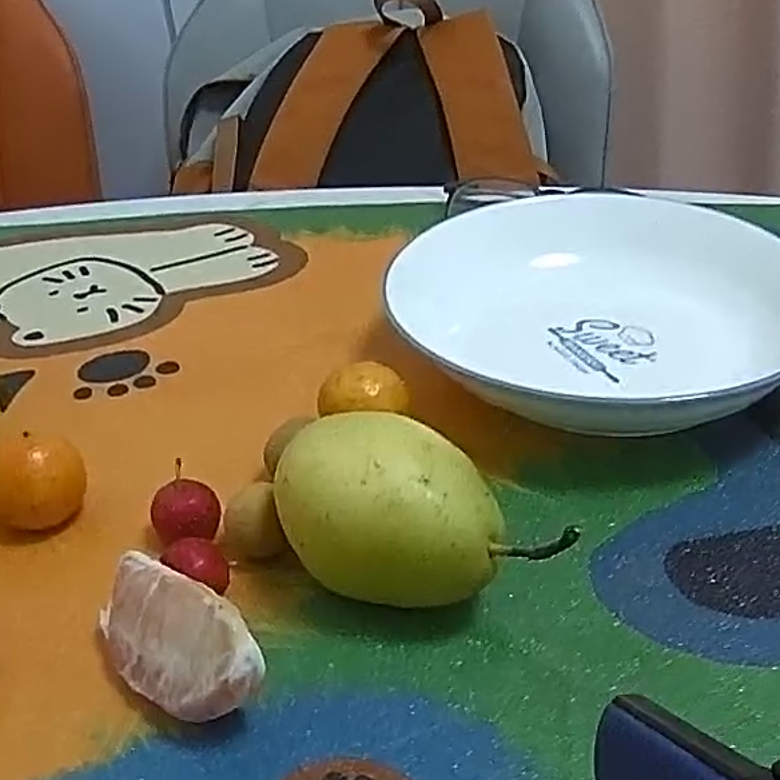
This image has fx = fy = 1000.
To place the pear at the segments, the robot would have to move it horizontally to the left in the image.
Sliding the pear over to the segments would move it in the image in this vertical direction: down.
